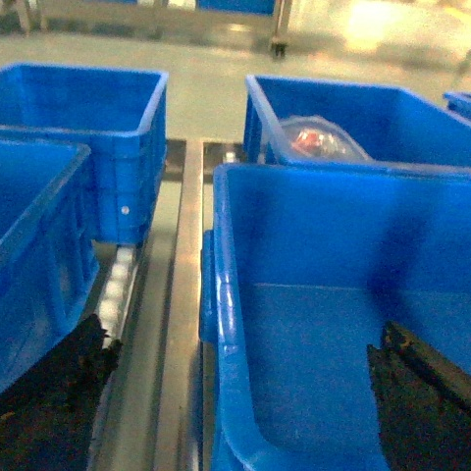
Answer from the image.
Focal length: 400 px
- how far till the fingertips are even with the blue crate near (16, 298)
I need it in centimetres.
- 16.4 centimetres from the fingertips.
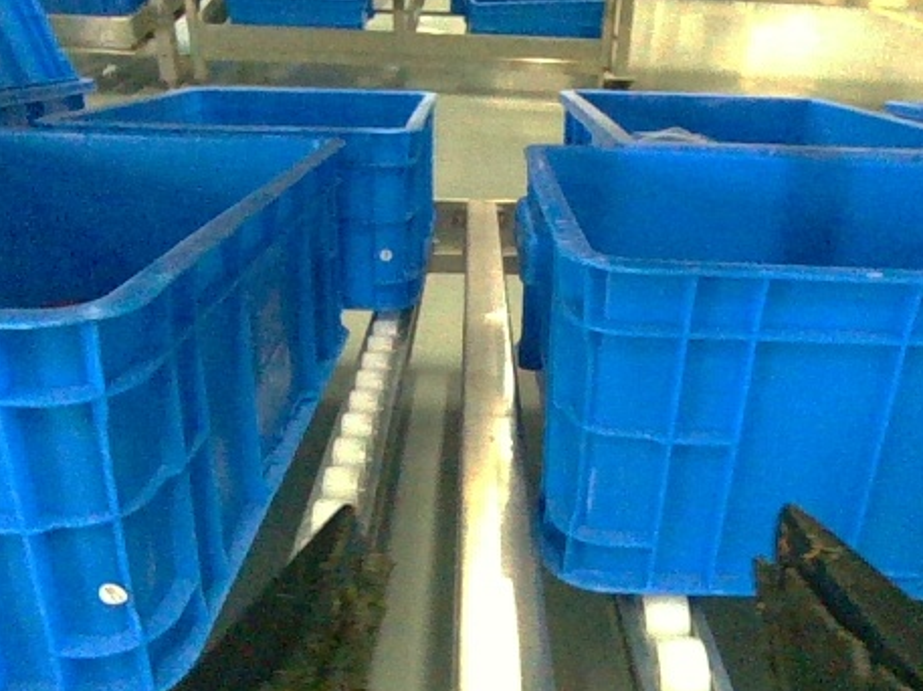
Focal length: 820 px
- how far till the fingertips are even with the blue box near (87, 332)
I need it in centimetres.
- 15.2 centimetres from the fingertips.
